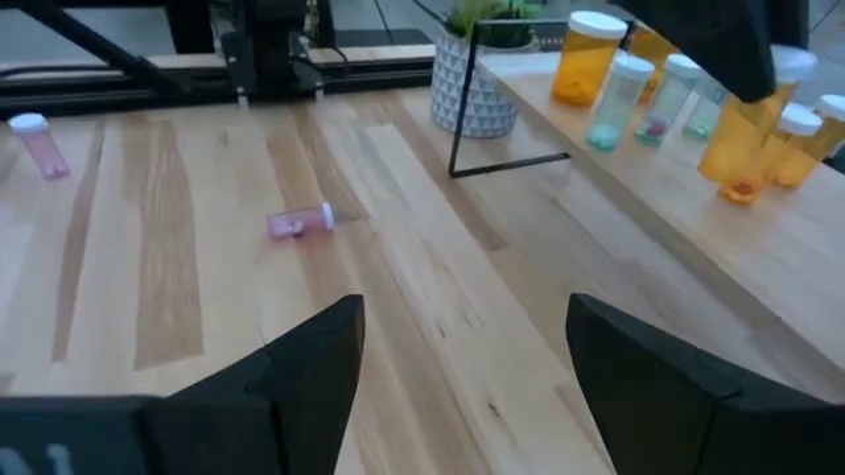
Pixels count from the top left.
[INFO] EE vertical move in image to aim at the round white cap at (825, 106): Up.
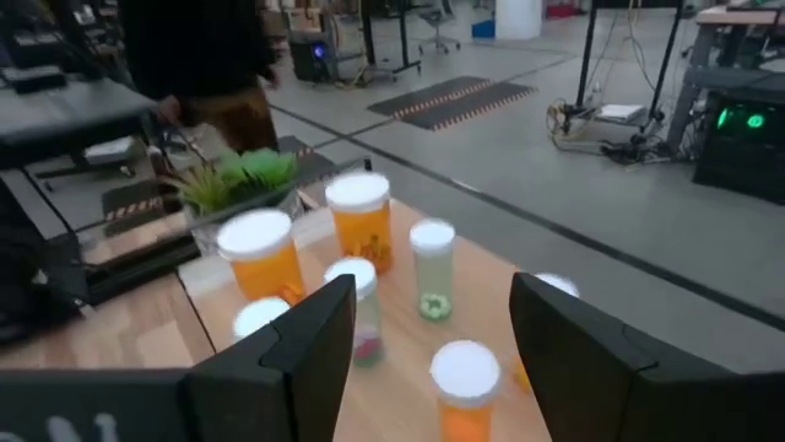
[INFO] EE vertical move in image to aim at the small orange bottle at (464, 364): Down.
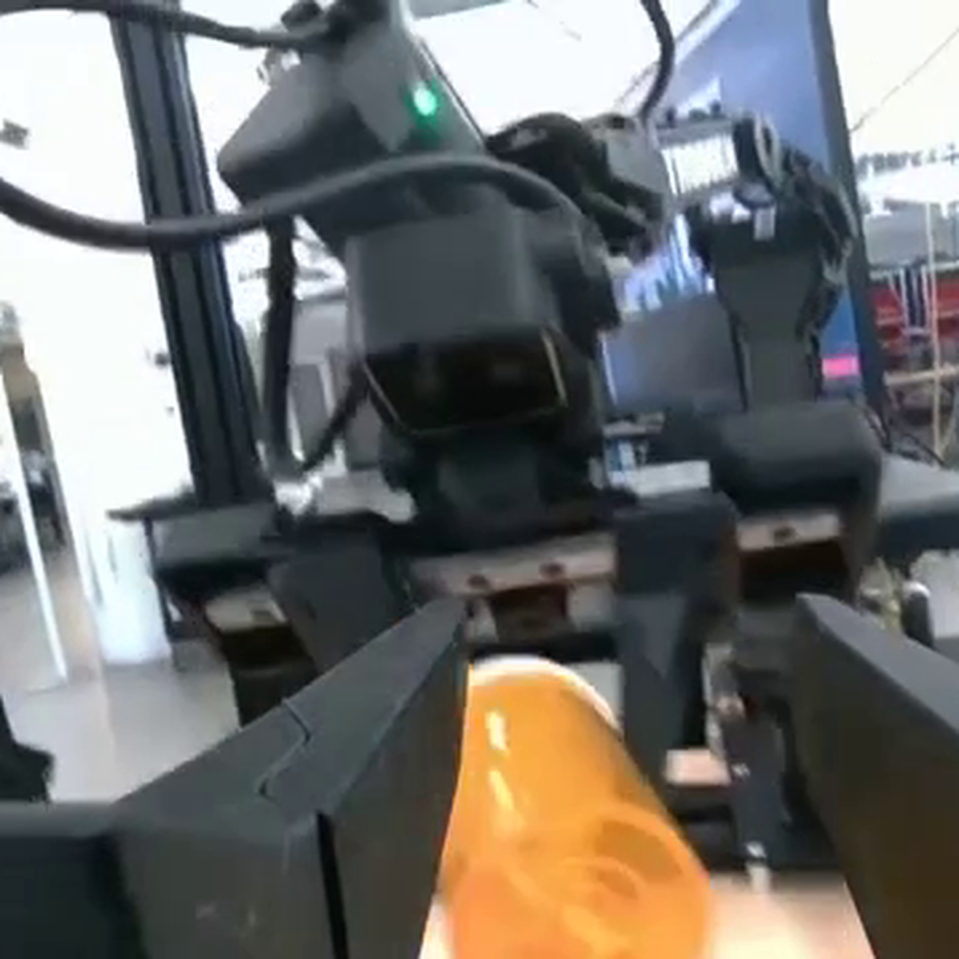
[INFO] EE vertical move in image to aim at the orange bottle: Down.
